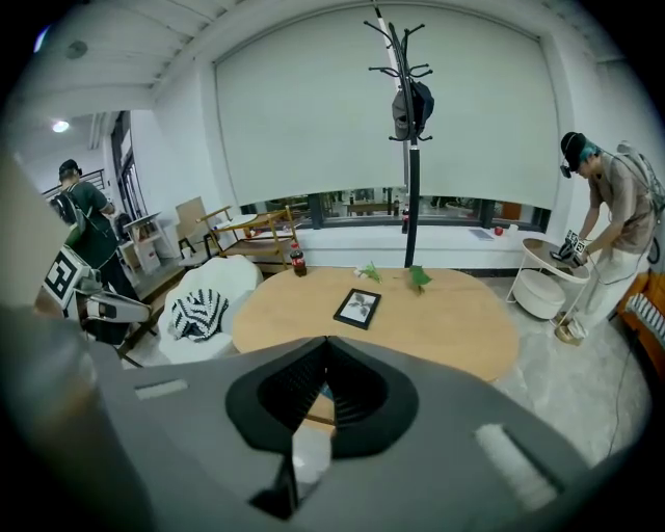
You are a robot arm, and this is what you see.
Is the spot at pixel [213, 235] more in the foreground than the coffee table at pixel [417, 313]? (Use N/A if it's out of view.) No
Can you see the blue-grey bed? No
